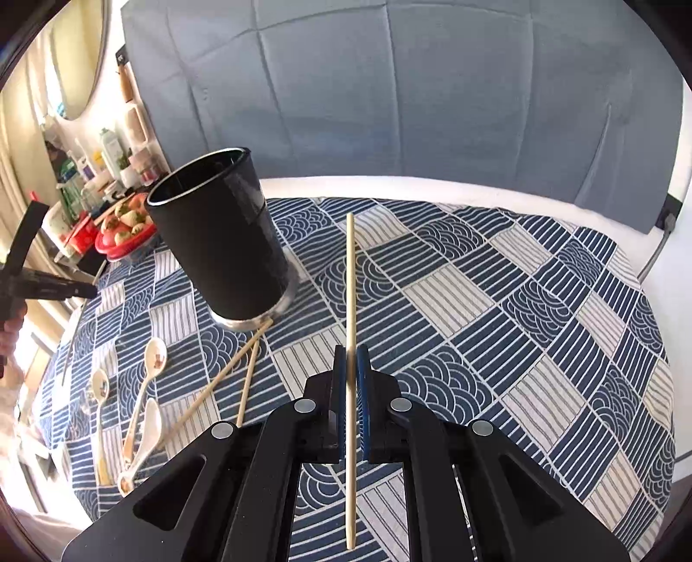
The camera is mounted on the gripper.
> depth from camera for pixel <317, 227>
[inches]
14.5 inches
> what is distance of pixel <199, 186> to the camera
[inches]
6.3 inches
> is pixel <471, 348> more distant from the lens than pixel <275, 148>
no
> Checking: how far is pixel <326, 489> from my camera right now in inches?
6.3 inches
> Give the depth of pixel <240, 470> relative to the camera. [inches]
2.4 inches
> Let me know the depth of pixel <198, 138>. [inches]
17.8 inches
